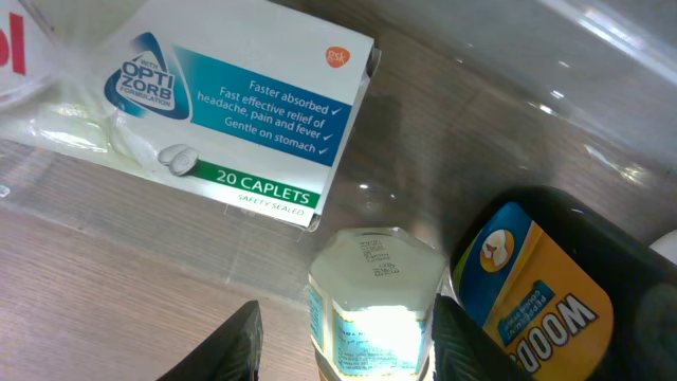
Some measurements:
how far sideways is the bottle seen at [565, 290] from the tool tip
5.4 centimetres to the right
